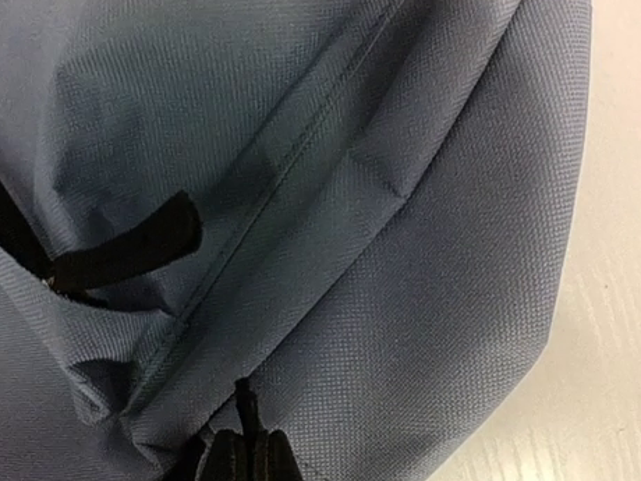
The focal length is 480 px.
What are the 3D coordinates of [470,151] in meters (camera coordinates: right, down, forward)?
(0.039, -0.023, 0.120)

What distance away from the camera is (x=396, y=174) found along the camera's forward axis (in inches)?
4.80

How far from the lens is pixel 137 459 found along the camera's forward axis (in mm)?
136

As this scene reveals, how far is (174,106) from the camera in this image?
135mm

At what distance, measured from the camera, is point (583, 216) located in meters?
0.134

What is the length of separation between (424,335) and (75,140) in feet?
0.391

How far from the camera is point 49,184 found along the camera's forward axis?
137 millimetres

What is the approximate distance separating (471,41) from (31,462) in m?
0.199

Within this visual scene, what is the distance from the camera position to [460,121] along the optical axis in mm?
120

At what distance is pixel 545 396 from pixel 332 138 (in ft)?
0.340

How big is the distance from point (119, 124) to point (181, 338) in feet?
0.225

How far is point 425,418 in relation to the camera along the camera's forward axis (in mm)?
119

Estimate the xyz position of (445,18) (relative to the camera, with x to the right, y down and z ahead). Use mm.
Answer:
(35, -58, 116)

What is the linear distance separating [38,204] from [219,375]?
0.083 meters

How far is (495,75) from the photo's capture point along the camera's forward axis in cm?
11.7

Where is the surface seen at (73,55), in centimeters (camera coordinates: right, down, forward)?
(-8.0, -6.0, 13.3)

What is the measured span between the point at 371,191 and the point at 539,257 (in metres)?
0.049

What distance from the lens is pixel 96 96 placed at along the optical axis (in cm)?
13.5
